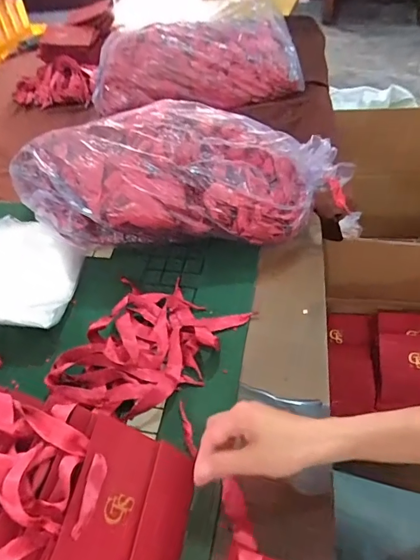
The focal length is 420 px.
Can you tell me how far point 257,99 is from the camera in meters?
0.962

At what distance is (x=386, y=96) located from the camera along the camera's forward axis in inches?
64.37

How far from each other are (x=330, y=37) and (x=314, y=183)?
2.303 metres

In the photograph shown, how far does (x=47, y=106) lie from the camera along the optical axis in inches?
42.37

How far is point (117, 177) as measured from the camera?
0.553 m

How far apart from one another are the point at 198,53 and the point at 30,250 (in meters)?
0.575

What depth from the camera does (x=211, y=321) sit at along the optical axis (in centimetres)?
56.3

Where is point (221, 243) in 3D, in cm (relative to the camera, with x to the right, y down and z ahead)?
(1.7, -5.4, 63.1)

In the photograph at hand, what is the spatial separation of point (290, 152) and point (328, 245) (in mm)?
264

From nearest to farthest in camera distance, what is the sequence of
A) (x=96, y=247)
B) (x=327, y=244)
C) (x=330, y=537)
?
(x=330, y=537) → (x=96, y=247) → (x=327, y=244)

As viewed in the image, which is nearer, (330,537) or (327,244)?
(330,537)

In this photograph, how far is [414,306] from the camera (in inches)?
35.16

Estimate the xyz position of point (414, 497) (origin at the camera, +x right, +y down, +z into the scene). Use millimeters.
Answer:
(245, 261, 506)

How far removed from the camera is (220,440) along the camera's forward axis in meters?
0.395

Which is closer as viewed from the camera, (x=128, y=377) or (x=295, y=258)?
(x=128, y=377)

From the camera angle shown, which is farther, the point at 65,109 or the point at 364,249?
the point at 65,109

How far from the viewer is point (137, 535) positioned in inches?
14.44

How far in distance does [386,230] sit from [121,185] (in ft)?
3.307

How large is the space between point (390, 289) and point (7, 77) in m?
1.141

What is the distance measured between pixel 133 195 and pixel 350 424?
0.371 m

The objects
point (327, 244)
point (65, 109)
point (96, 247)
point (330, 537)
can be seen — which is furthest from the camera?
point (65, 109)

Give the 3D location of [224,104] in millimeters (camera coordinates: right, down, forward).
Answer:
(32, -396, 970)

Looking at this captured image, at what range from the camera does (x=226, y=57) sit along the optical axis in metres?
0.937
